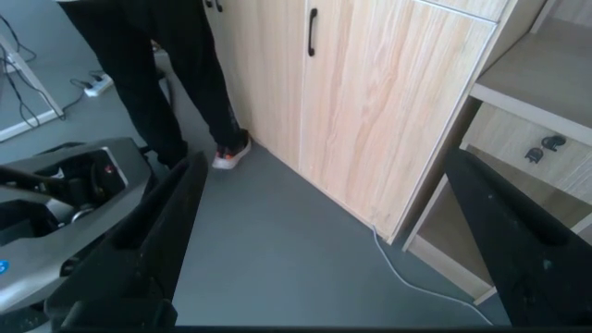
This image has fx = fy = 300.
Relative to the camera, the grey floor seen at x=277, y=204 sits at a depth of 44.5 inches.
Point x=307, y=201 appears at a camera distance of 44.9 inches.
In the depth comparison of point x=320, y=269 and point x=319, y=40, the closer one is point x=319, y=40.
The range from the camera to point x=176, y=127 is 41.2 inches.
Looking through the camera, point x=383, y=250 is about 41.1 inches away.
